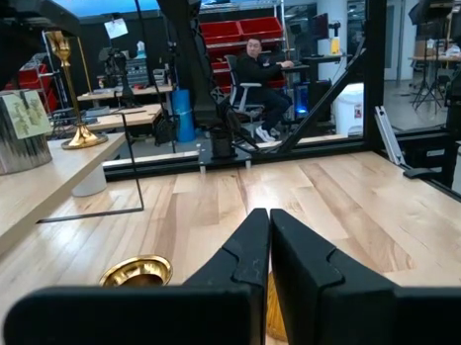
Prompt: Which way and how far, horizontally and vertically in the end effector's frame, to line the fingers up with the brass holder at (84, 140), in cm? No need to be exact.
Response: Left by 24cm, then down by 6cm

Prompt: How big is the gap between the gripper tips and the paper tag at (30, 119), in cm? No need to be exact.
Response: 40cm

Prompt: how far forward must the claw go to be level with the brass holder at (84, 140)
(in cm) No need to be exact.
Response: 36cm

